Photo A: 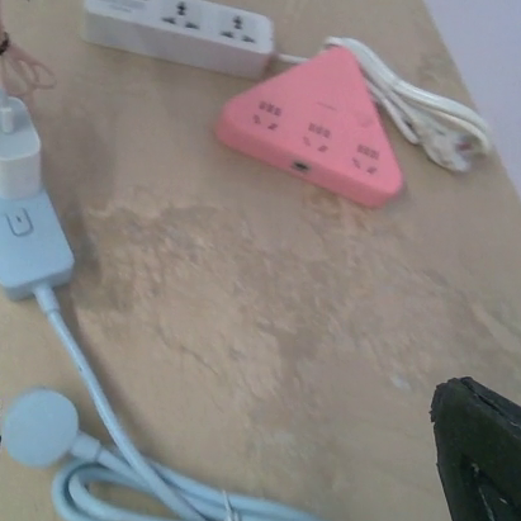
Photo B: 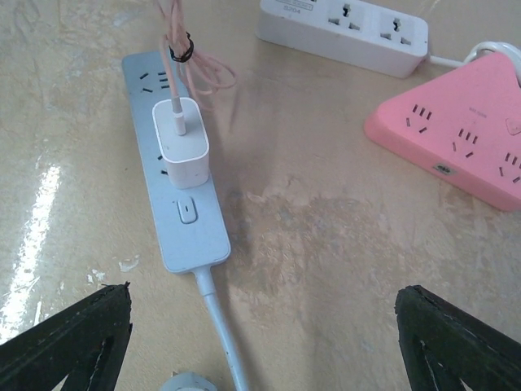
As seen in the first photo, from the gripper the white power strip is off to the left.
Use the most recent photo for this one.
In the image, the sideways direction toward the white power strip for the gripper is right.
